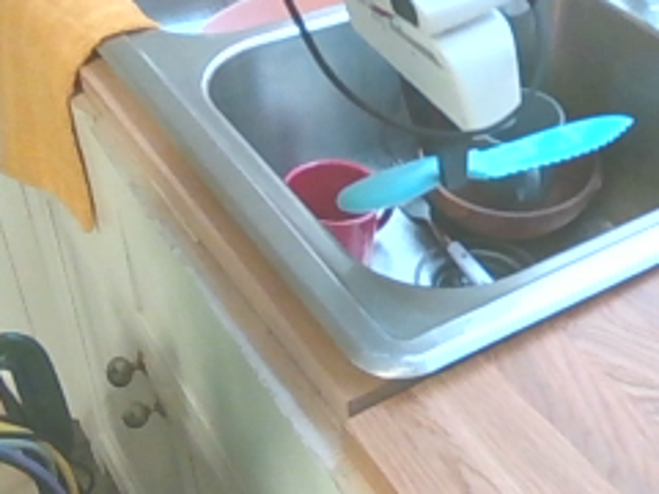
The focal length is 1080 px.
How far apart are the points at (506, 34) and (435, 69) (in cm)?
5.9
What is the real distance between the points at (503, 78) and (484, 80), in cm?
1.4
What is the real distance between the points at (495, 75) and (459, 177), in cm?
15.6
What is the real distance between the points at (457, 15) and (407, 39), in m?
0.09
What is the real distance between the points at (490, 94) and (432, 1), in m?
0.07
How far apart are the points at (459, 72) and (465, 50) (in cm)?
1.4
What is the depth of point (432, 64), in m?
0.71
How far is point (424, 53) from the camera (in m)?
0.72
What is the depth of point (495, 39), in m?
0.68
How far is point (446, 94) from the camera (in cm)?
71.3
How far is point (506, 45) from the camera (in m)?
0.68
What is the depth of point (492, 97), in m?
0.69
